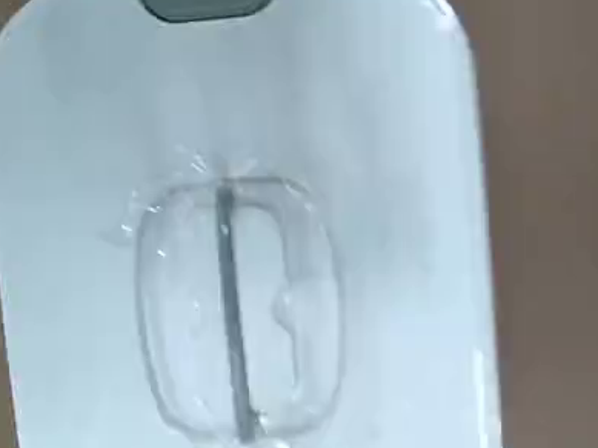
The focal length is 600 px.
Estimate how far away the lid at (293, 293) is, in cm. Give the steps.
True span ~ 22.4 cm
Edge pixels: (4, 318), (489, 277)
Apparent span = sqrt((489 - 4)**2 + (318 - 277)**2) = 487 px
Distance from the camera = focal length * true span / apparent span = 600 * 22.4 / 487 = 27.6 cm
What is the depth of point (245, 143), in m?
0.27
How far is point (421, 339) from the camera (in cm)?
26.9
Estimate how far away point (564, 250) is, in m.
0.27
